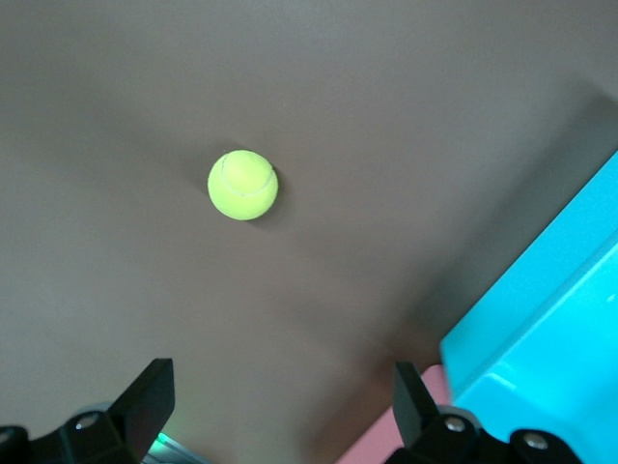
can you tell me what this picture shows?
a yellow-green tennis ball sits on a plain grey surface, with a bright blue bin at the right and black gripper fingers along the bottom edge.
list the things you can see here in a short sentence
there's a tennis ball, a blue bin, something pink, a greyish thing with a green glow, and black gripper fingers.
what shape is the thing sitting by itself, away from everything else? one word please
round
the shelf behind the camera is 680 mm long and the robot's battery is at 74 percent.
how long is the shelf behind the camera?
680 mm long
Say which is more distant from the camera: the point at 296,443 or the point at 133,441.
The point at 296,443.
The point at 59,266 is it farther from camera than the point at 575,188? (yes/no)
Yes.
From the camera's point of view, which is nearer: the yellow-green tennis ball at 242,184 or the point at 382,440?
The yellow-green tennis ball.
